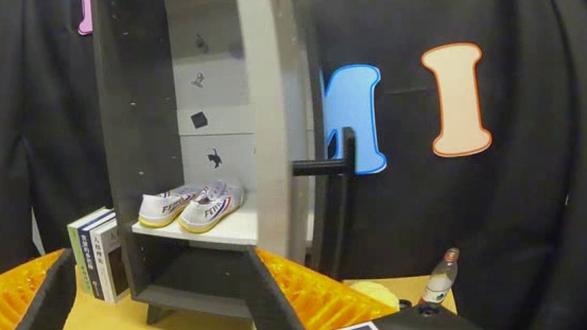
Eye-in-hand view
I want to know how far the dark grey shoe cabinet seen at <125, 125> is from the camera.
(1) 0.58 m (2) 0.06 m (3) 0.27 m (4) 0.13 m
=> 1
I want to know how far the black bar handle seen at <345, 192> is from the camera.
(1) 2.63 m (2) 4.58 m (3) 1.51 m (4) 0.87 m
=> 4
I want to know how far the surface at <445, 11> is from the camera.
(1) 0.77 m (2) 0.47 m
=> 1
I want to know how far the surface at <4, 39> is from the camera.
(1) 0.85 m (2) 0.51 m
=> 1
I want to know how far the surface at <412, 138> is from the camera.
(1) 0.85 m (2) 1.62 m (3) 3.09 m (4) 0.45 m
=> 1
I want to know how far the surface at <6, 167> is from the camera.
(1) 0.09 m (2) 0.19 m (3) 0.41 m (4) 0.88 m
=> 4
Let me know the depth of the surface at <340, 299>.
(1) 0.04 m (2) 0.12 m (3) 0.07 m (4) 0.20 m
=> 2
